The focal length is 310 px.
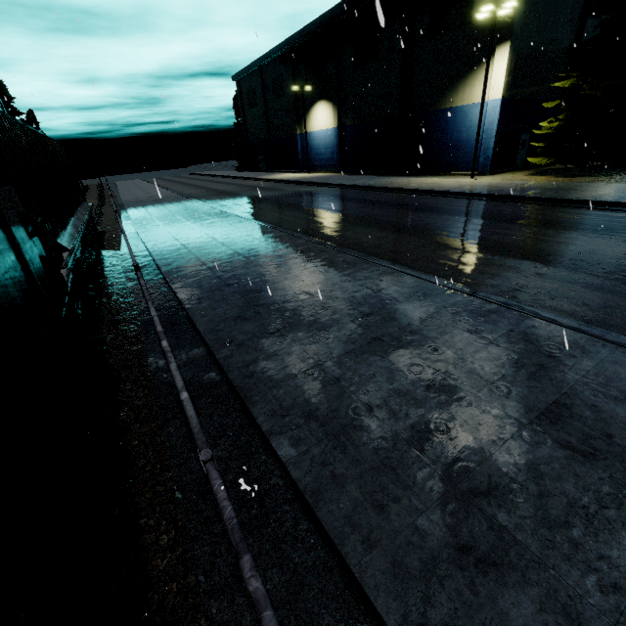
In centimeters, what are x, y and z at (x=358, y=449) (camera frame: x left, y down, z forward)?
(-50, 150, 345)

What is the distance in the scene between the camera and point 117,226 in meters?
18.1

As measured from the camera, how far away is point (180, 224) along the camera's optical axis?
16.6m

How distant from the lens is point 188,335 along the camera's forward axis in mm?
6387

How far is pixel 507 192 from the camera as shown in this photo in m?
16.9

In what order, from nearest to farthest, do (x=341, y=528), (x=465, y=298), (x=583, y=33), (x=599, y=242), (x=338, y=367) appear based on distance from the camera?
(x=341, y=528)
(x=338, y=367)
(x=465, y=298)
(x=599, y=242)
(x=583, y=33)

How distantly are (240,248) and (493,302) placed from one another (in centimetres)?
830

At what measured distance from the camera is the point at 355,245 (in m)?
11.3

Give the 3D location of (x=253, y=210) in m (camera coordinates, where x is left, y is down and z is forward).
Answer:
(3.82, -6.59, 20.19)

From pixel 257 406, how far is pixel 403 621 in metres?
2.57

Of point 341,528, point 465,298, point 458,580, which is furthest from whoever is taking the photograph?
point 465,298

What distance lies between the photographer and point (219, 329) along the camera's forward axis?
614cm

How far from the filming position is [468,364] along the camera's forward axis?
15.0 ft

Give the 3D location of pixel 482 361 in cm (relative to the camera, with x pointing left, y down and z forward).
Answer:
(-249, 71, 460)

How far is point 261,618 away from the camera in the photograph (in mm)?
733

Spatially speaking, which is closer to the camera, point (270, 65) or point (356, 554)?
point (356, 554)

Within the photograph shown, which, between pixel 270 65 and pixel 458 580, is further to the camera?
pixel 270 65

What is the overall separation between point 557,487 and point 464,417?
1015 mm

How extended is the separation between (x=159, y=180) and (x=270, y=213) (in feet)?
188

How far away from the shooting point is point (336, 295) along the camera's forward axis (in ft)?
23.1

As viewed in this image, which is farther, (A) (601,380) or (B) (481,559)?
(A) (601,380)

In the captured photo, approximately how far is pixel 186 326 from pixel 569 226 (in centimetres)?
1317

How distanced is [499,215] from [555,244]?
439cm
